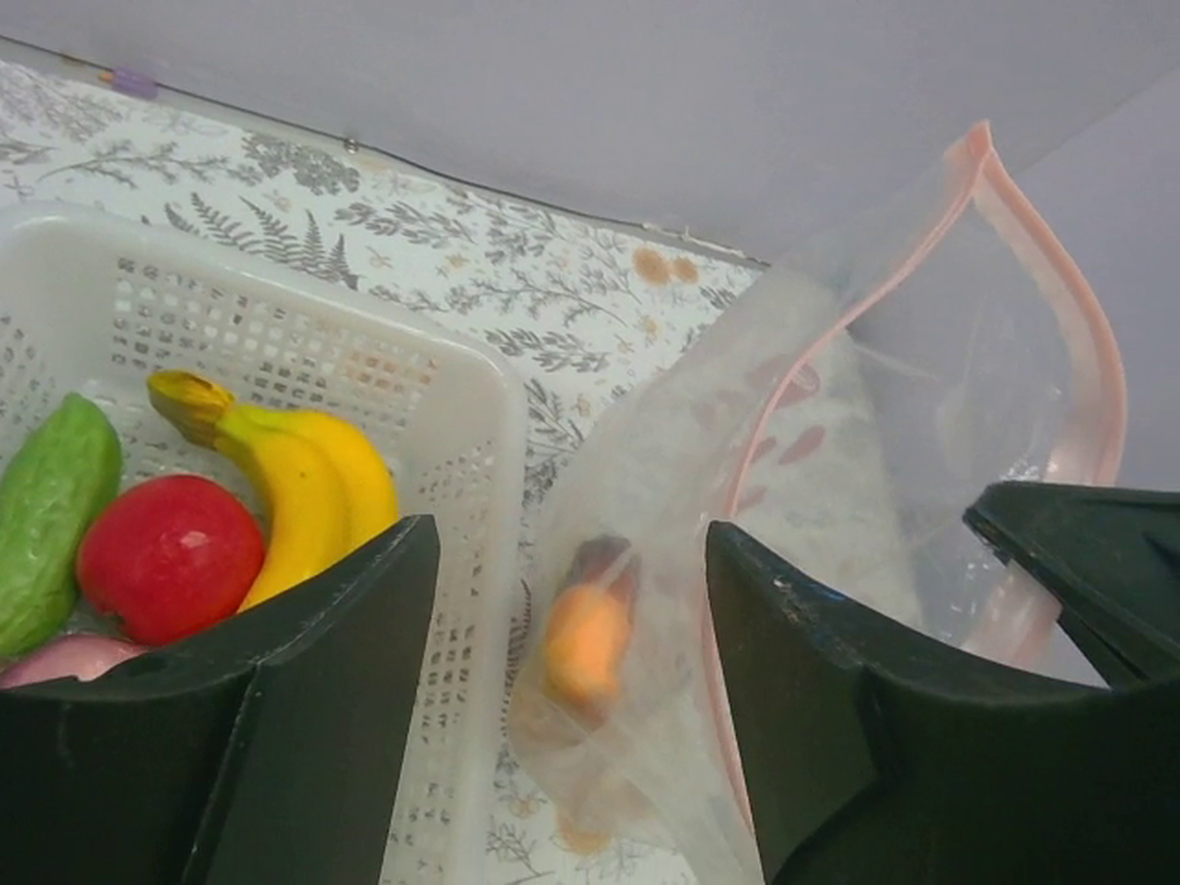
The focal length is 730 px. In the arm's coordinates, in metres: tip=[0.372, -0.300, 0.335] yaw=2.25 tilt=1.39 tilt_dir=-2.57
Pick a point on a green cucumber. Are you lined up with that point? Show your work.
Green cucumber: at (63, 474)
Going straight down, the gripper lands at: (277, 710)
Offset right in the picture ≈ -0.121 m
Offset up in the picture ≈ 0.089 m
Picture right, in the arm's axes = (cos(yaw), sin(yaw)) = (cos(2.25), sin(2.25)) = (-0.628, 0.778)
Picture up, in the arm's axes = (-sin(yaw), cos(yaw)) = (-0.778, -0.628)
Move = offset right × picture right + offset up × picture up = -0.121 × (-0.628, 0.778) + 0.089 × (-0.778, -0.628) = (0.007, -0.150) m
New position = tip + move = (0.372, -0.300) + (0.007, -0.150) = (0.379, -0.450) m
Length of the move = √(0.007² + (-0.150)²) = 0.150 m
Lined up (within 0.02 m)? 0.150 ≥ 0.02, so no
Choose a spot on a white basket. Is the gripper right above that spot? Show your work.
White basket: at (107, 303)
Going straight down, the gripper lands at: (277, 710)
Offset right in the picture ≈ -0.127 m
Offset up in the picture ≈ 0.173 m
Picture right, in the arm's axes = (cos(yaw), sin(yaw)) = (cos(2.25), sin(2.25)) = (-0.628, 0.778)
Picture up, in the arm's axes = (-sin(yaw), cos(yaw)) = (-0.778, -0.628)
Move = offset right × picture right + offset up × picture up = -0.127 × (-0.628, 0.778) + 0.173 × (-0.778, -0.628) = (-0.055, -0.207) m
New position = tip + move = (0.372, -0.300) + (-0.055, -0.207) = (0.317, -0.507) m
Length of the move = √((-0.055)² + (-0.207)²) = 0.214 m
Lined up (within 0.02 m)? 0.214 ≥ 0.02, so no
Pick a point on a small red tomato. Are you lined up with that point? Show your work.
Small red tomato: at (170, 561)
Going straight down, the gripper lands at: (277, 710)
Offset right in the picture ≈ -0.069 m
Offset up in the picture ≈ 0.048 m
Picture right, in the arm's axes = (cos(yaw), sin(yaw)) = (cos(2.25), sin(2.25)) = (-0.628, 0.778)
Picture up, in the arm's axes = (-sin(yaw), cos(yaw)) = (-0.778, -0.628)
Move = offset right × picture right + offset up × picture up = -0.069 × (-0.628, 0.778) + 0.048 × (-0.778, -0.628) = (0.006, -0.084) m
New position = tip + move = (0.372, -0.300) + (0.006, -0.084) = (0.378, -0.384) m
Length of the move = √(0.006² + (-0.084)²) = 0.084 m
Lined up (within 0.02 m)? 0.084 ≥ 0.02, so no
